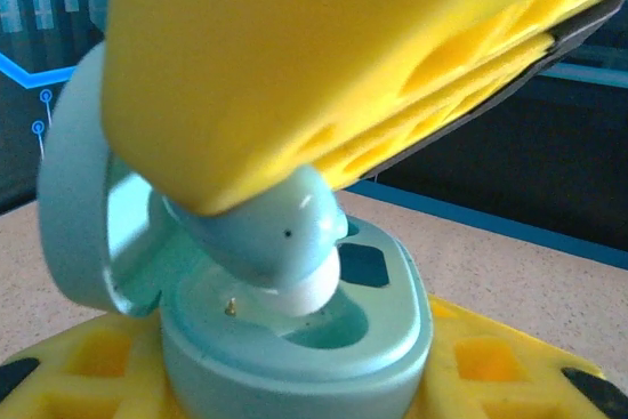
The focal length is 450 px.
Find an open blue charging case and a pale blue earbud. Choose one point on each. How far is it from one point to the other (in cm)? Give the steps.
Open blue charging case: pixel (292, 362), depth ≈ 4.9 cm
Pale blue earbud: pixel (268, 242), depth ≈ 4.1 cm
Offset in the image plane ≈ 1.5 cm
Depth offset = 4.9 - 4.1 = 0.8 cm
Total distance = √(offset in the image plane² + depth offset²) = √(1.5² + 0.8²) = 1.7 cm
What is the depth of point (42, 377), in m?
0.06
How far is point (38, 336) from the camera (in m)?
0.37
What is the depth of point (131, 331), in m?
0.07
